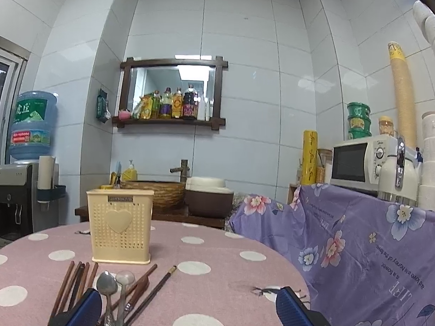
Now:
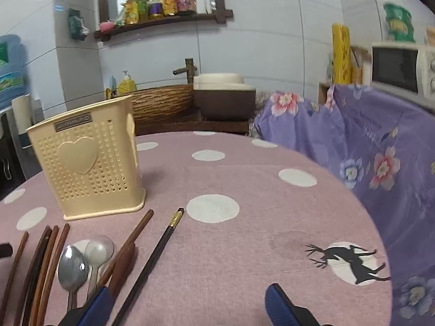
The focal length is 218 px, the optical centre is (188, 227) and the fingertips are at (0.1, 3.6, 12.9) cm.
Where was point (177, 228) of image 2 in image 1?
[172, 274]
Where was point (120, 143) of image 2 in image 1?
[146, 220]
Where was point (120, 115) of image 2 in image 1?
[149, 202]
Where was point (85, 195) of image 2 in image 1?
[114, 247]
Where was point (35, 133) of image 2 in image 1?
[92, 197]
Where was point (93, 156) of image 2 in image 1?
[127, 223]
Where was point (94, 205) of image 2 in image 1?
[118, 255]
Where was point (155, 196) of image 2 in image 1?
[157, 258]
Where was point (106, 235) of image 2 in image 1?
[126, 273]
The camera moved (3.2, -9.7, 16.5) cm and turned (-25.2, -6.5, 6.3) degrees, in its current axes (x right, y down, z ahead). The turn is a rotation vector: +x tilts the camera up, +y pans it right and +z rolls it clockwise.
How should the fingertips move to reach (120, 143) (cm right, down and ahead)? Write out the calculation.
Same point in image 1: (146, 220)
Lens distortion: too large to triangulate
Estimated depth ≈ 24.1 cm
Right of the camera ≈ -8.2 cm
Down from the camera ≈ -10.2 cm
From the fingertips = (right, down, depth) − fingertips = (-8.2, -10.2, 24.1) − (0.1, 3.6, 12.9) = (-8.3, -13.8, 11.2) cm
Would closing now pinch that exact spot? no
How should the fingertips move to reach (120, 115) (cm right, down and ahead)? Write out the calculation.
Same point in image 1: (149, 202)
Lens distortion: too large to triangulate
Estimated depth ≈ 21.9 cm
Right of the camera ≈ -7.9 cm
Down from the camera ≈ -13.1 cm
From the fingertips = (right, down, depth) − fingertips = (-7.9, -13.1, 21.9) − (0.1, 3.6, 12.9) = (-8.0, -16.7, 9.0) cm
Would closing now pinch that exact spot? no
